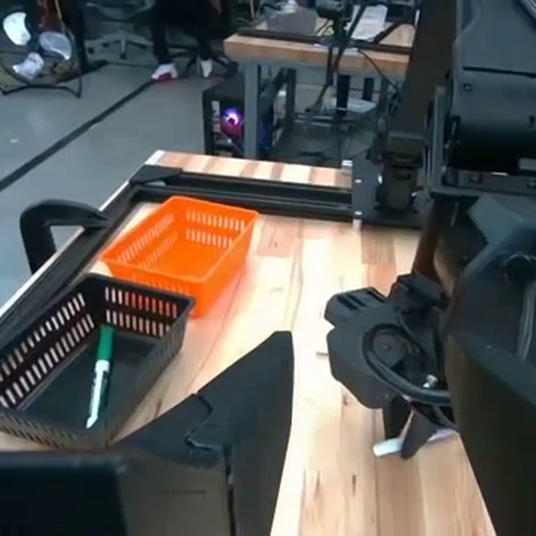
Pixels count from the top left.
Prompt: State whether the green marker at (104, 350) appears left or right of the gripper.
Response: Left.

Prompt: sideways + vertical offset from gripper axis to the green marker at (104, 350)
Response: Left by 21.2 cm / down by 15.5 cm.

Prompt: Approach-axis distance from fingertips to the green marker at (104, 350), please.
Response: 28.0 cm.

